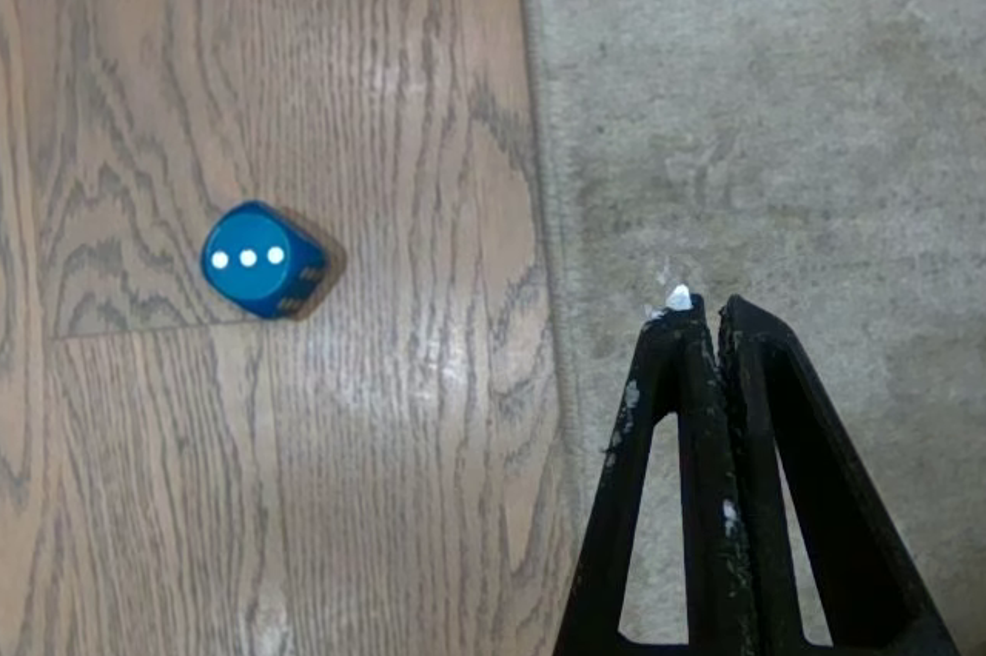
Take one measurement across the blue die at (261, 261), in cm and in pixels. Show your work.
Real span ≈ 5.0 cm
Edges: (231, 300), (290, 225)
Span in pixels = √((290 - 231)² + (300 - 225)²) = 95 px
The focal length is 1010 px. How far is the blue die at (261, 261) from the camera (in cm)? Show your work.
Depth = focal length × real span / span in pixels = 1010 × 5.0 / 95 = 53.2 cm
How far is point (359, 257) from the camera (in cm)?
56.9
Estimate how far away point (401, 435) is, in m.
0.569
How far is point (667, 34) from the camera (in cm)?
56.2
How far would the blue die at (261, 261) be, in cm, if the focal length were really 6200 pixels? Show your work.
Depth = focal length × real span / span in pixels = 6200 × 5.0 / 95 = 326.3 cm
